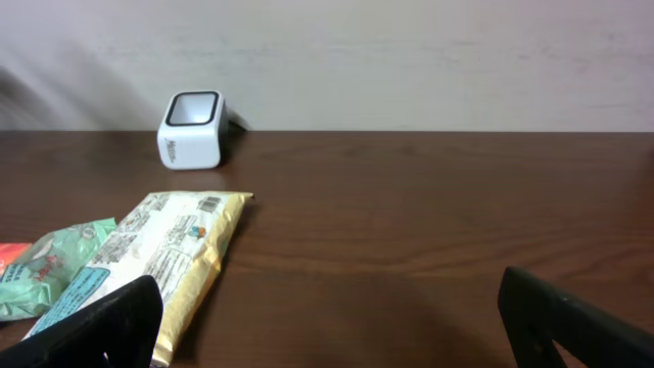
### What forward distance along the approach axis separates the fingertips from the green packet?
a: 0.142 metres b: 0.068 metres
a

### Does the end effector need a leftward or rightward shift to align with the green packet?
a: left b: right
a

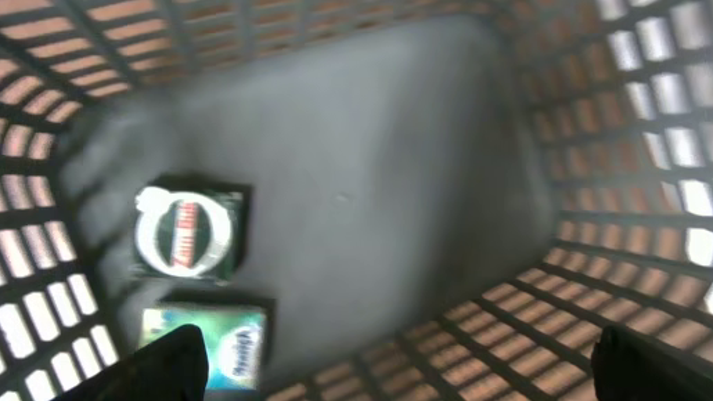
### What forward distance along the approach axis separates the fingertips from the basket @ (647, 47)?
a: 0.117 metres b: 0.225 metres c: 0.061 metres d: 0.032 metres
b

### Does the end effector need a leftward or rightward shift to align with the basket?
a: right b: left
a

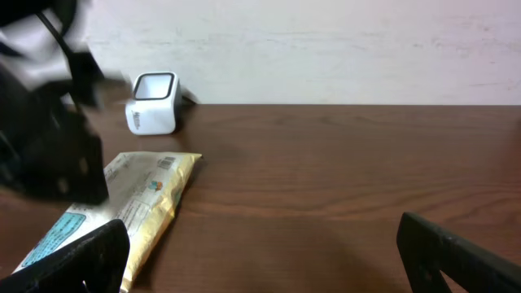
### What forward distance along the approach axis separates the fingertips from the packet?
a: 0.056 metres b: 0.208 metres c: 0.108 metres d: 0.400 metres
b

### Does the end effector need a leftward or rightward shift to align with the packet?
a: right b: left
b

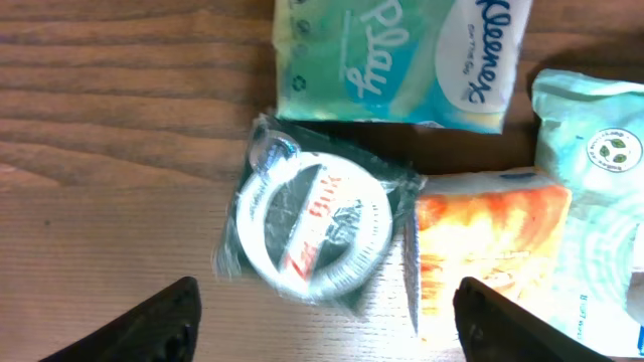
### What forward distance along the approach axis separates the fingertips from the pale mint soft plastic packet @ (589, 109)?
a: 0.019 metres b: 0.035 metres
b

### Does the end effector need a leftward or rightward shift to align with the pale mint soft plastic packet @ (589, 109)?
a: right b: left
a

